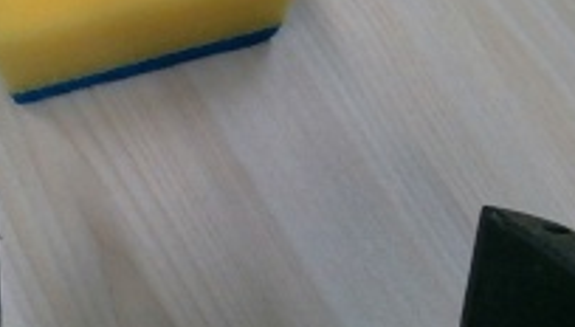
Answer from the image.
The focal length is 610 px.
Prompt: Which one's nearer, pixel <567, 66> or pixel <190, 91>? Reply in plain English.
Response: The nearer to the camera, of pixel <567, 66> and pixel <190, 91>, is pixel <190, 91>.

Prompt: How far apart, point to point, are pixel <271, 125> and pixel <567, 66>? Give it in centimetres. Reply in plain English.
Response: Measured in 3D, the distance from pixel <271, 125> to pixel <567, 66> is 8.2cm.

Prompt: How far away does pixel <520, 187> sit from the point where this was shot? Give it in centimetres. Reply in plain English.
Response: As far as I can tell, pixel <520, 187> is 16.9cm from the camera.

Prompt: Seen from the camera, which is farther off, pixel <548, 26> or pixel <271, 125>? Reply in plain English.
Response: Between pixel <548, 26> and pixel <271, 125>, the more distant from the lens is pixel <548, 26>.

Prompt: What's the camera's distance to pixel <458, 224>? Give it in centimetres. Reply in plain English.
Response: The distance between the lens and pixel <458, 224> is 16.2cm.

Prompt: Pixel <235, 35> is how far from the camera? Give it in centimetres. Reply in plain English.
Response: Pixel <235, 35> appears at a camera distance of 15.1cm.

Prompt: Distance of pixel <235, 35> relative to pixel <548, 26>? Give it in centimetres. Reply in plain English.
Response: Between pixel <548, 26> and pixel <235, 35>, the distance is 8.7cm.

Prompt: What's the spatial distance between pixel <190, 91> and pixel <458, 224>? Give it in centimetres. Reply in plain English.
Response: In the real scene, pixel <190, 91> and pixel <458, 224> are separated by 7.5cm, point to point.

